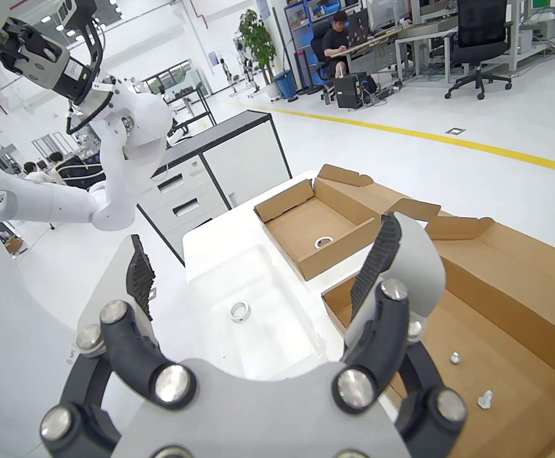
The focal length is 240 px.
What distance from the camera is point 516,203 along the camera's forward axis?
140.0 centimetres

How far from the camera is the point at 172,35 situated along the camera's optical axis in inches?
205.56

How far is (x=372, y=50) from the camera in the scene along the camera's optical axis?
3.65 meters

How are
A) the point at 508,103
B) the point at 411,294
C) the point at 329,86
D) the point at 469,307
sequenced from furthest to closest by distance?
the point at 329,86 → the point at 508,103 → the point at 469,307 → the point at 411,294

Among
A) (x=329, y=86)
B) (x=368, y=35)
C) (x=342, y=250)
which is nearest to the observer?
(x=342, y=250)

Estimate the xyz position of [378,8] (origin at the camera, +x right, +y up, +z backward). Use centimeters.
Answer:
(152.9, 334.0, -342.4)

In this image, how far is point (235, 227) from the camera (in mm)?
854

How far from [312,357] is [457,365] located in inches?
8.78

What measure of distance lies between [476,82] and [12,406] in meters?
4.17

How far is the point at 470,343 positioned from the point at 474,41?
3.62 meters

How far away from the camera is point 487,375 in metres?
0.33

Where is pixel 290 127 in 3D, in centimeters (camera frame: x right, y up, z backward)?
(17.9, 166.0, -391.7)

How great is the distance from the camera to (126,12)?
478.5 cm

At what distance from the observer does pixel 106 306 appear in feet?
0.25

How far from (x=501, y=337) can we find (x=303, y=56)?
549.3cm

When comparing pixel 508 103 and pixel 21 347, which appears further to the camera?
pixel 508 103

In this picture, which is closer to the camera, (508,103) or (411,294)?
(411,294)

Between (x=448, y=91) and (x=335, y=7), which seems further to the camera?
(x=335, y=7)

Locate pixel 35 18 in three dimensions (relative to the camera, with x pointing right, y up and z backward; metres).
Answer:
(-4.940, 4.289, -4.094)

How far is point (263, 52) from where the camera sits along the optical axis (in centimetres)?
474.4

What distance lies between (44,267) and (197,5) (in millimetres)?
5997

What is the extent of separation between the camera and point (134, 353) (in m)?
0.06

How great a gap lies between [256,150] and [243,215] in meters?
0.39
